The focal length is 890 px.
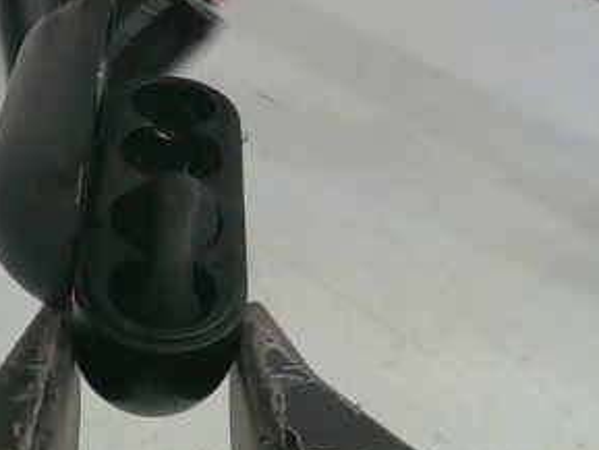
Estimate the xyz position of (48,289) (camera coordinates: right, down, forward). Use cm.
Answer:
(-3.3, 0.8, 11.2)

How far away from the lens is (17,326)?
351mm

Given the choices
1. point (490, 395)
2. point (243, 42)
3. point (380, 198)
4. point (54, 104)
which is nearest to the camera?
point (54, 104)

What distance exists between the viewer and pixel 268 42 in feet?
1.865

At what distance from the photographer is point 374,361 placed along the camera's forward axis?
0.381 metres

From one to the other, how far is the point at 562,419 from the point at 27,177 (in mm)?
314

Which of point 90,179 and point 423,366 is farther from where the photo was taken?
point 423,366

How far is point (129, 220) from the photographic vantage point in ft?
0.419

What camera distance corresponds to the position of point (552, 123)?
0.563 meters

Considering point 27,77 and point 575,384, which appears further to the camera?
point 575,384

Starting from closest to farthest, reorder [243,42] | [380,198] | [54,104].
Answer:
1. [54,104]
2. [380,198]
3. [243,42]

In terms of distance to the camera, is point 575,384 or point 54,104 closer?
point 54,104

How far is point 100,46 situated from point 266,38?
0.446 m

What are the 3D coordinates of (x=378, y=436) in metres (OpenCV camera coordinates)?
(0.008, 0.021, 0.092)

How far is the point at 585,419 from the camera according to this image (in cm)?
38.3

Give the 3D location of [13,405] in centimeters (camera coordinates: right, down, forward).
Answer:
(-3.2, 2.0, 9.5)

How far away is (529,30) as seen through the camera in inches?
25.80

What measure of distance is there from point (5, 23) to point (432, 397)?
0.222 meters

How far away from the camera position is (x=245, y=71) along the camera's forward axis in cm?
53.7

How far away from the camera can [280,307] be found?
39.3 cm

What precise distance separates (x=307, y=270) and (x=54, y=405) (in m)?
0.319

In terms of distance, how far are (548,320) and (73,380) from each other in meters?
0.342

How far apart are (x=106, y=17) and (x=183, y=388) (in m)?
0.060
